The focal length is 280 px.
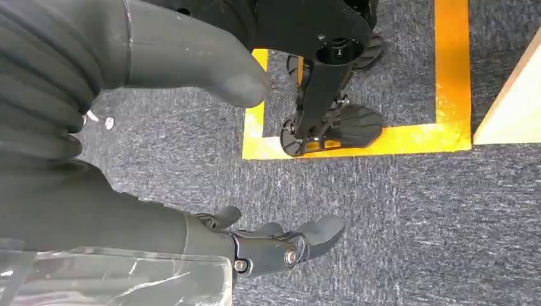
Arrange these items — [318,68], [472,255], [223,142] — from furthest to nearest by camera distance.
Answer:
1. [223,142]
2. [472,255]
3. [318,68]

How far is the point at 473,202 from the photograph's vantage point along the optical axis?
512 millimetres

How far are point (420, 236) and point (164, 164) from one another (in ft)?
2.453

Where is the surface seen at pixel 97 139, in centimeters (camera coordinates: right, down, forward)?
(-69.2, -6.3, 109.7)

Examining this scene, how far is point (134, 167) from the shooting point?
96.9cm

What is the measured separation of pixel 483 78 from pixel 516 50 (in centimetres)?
7.1

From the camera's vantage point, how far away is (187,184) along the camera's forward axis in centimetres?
84.3

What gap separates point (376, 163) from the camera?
0.604 metres

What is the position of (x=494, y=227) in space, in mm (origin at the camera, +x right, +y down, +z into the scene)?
(402, 130, 491)

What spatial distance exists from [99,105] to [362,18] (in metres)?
1.197

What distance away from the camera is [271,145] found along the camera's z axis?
73.4cm

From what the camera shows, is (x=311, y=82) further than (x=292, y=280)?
No

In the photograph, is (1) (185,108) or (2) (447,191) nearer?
(2) (447,191)

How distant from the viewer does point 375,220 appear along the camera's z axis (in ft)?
1.915

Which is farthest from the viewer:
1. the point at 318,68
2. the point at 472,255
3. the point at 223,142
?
the point at 223,142

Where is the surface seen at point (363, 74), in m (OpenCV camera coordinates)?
(0.219, -0.190, 0.652)

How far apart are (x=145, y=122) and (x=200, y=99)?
0.252 meters

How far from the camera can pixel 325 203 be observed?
638 mm

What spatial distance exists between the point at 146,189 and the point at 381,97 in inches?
30.38

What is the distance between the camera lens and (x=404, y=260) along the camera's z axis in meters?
0.545

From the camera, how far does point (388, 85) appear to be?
24.44 inches

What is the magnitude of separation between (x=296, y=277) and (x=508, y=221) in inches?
16.81

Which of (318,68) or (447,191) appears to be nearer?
(318,68)
